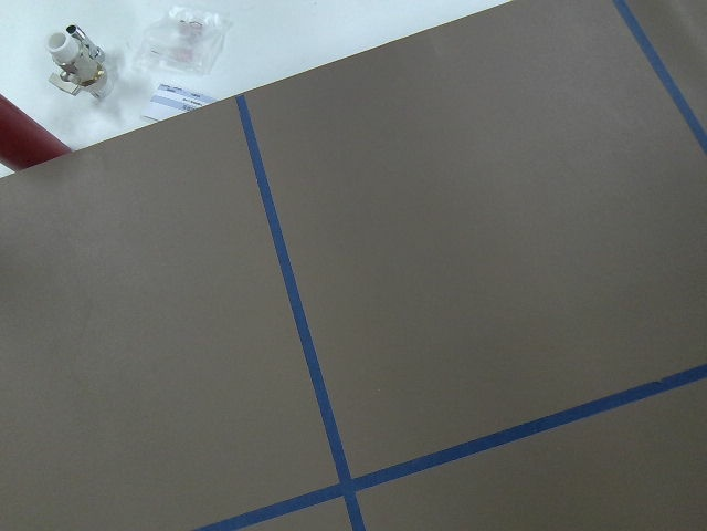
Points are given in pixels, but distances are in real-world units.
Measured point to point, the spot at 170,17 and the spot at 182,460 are 53.6 cm apart.
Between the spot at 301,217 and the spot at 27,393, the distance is 30.7 cm.
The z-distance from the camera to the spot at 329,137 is 51.6 cm.
